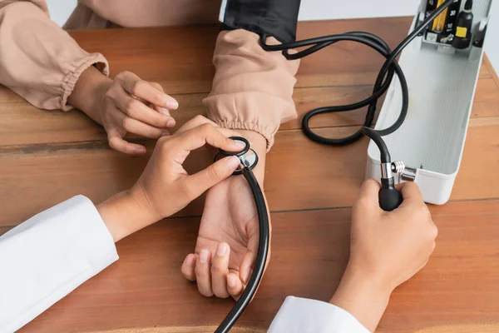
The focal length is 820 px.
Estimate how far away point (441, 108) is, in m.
1.13
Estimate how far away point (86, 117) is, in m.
1.20
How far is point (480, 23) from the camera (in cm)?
117.9
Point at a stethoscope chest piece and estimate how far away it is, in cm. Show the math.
Pixel: (242, 155)
Edge pixels: (219, 150), (257, 160)
Size in the image = sqrt((257 - 219)**2 + (160 - 150)**2) = 39 px
Physical size ~ 4.9 cm
Depth = focal length * physical size / size in the image = 820 * 4.9 / 39 = 103.0 cm
